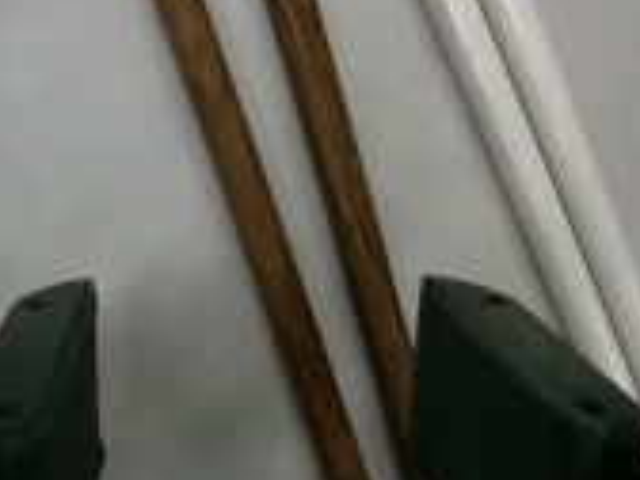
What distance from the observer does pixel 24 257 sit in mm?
116

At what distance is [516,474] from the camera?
0.080m

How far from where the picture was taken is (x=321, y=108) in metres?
0.128

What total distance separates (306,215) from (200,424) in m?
0.036

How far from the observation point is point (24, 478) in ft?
0.208

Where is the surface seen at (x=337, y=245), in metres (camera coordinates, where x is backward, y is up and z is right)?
(-0.129, -0.001, 0.002)

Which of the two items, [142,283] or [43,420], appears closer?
[43,420]

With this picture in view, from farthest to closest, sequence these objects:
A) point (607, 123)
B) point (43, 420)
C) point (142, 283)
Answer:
point (607, 123) > point (142, 283) > point (43, 420)

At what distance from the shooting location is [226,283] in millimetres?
124

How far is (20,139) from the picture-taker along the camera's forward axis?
11.7 cm

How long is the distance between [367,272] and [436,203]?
0.016 meters

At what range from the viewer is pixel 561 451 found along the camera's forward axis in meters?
0.073

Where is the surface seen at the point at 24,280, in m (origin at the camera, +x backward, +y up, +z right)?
(-0.116, -0.006, -0.043)

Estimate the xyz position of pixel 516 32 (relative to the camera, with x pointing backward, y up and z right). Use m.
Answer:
(-0.139, 0.033, 0.030)

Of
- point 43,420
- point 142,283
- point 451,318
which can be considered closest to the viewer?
point 43,420

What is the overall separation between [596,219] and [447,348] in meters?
0.059

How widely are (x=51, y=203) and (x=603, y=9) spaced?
0.307 feet

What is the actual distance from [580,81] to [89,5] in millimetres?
79

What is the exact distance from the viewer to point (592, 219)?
0.460ft

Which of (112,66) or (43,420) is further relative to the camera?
(112,66)

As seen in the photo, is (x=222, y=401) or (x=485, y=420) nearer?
(x=485, y=420)

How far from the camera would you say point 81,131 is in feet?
0.393

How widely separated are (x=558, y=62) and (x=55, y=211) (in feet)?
0.272
